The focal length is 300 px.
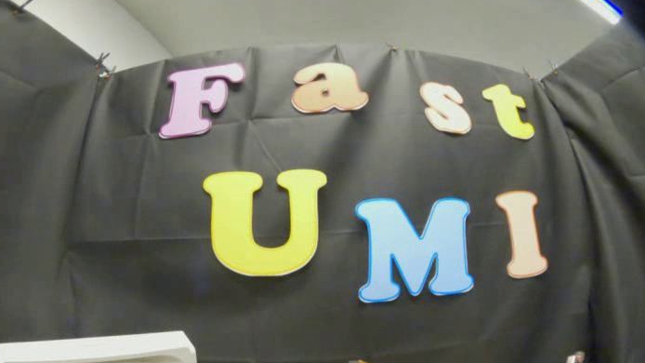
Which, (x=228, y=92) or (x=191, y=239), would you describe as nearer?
(x=191, y=239)

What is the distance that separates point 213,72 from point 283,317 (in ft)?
3.40

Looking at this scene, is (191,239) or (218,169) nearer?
(191,239)

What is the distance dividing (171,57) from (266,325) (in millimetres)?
2824

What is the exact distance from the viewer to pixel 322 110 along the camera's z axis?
99.9 cm

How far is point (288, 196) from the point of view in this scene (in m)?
0.89

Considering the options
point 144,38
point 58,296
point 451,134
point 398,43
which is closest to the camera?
point 58,296

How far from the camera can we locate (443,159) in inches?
37.13

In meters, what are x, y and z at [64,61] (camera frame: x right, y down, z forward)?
(-0.940, -0.623, 0.746)

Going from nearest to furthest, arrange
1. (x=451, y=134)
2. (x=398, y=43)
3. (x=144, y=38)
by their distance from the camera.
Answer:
(x=451, y=134) < (x=144, y=38) < (x=398, y=43)

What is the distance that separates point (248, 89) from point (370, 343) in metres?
1.04

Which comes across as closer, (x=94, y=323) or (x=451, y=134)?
(x=94, y=323)

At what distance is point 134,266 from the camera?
2.420ft

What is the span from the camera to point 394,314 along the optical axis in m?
0.76

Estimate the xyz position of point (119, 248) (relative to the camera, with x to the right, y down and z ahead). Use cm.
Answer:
(-63.4, 21.4, 75.0)

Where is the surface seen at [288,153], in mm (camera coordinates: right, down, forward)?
(-105, -104, 937)

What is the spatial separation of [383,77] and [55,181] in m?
1.23

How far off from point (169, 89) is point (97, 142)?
36.7 centimetres

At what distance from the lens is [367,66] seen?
108.1 cm

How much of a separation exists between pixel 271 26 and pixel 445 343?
8.745 feet

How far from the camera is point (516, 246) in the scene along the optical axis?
33.25 inches

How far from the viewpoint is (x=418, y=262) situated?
0.82 m

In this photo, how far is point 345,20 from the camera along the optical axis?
216.2cm
